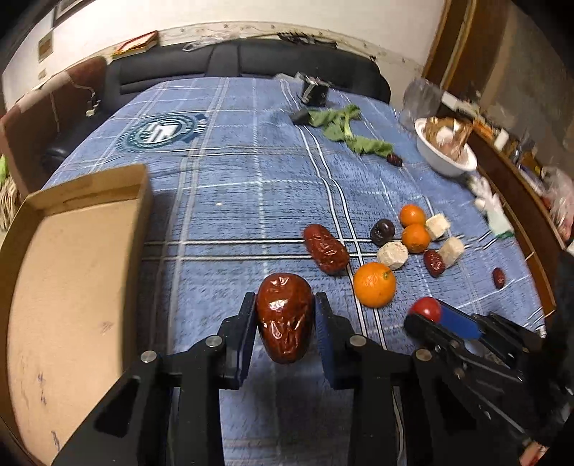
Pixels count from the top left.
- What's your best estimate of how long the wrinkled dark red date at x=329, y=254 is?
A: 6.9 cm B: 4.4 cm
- B
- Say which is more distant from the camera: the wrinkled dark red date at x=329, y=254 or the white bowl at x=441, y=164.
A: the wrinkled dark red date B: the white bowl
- B
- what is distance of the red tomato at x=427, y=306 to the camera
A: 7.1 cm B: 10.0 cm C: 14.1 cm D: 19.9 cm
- C
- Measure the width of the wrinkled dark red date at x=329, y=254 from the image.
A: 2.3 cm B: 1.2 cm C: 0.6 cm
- A
